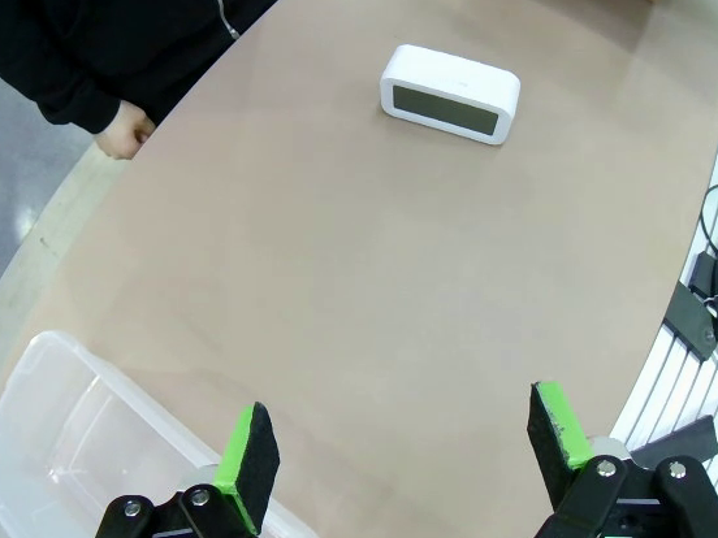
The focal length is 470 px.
For this image, is the spot at pixel (174,451) less than 0.8 m away from the camera?
Answer:
yes
The spot at pixel (457,120) is how far from the camera, in meters?
Answer:
0.457 m
Which is closer to the camera if you compare the spot at pixel (710,403) and the spot at pixel (462,443)?
Answer:
the spot at pixel (462,443)
In this picture, how far from the camera is the spot at pixel (354,259), in meters?
Answer:
0.456 m
Range to the spot at pixel (86,291), in meters?
Answer:
0.471 m
Camera-to-spot at pixel (472,217) range, in meters?
Answer:
0.457 m
dist the spot at pixel (174,451) to the spot at pixel (354,259), in meters?
Answer:
0.264 m
